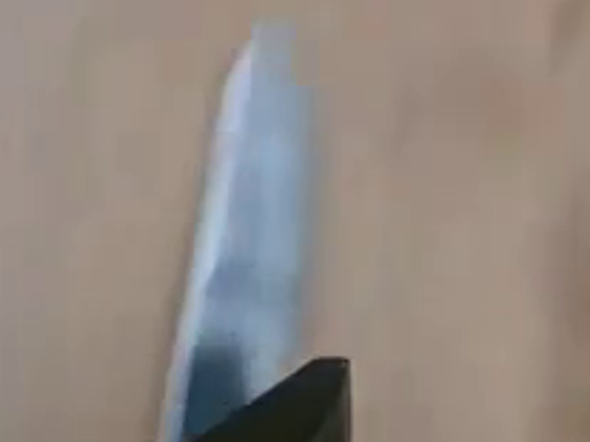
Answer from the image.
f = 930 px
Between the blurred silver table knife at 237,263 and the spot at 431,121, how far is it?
48 mm
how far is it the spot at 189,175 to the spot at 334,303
36 mm
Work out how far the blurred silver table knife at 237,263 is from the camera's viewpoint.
171 mm
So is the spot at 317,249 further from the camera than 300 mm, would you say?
No
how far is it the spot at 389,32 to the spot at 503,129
30 mm
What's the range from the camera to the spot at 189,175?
173 mm
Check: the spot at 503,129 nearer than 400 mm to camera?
Yes
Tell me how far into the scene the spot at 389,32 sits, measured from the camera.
184 mm
